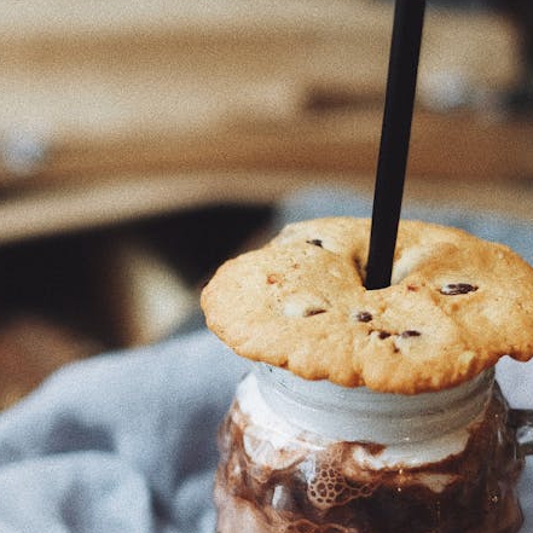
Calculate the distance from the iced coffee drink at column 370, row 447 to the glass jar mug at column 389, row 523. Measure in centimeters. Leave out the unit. 2
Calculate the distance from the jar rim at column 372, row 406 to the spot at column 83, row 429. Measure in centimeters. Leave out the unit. 19
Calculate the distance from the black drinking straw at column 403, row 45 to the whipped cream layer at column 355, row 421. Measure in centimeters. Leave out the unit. 10
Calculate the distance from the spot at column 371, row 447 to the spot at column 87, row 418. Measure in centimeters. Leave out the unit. 18
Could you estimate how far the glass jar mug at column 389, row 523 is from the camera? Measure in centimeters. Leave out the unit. 49
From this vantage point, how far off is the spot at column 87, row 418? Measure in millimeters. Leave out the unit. 631
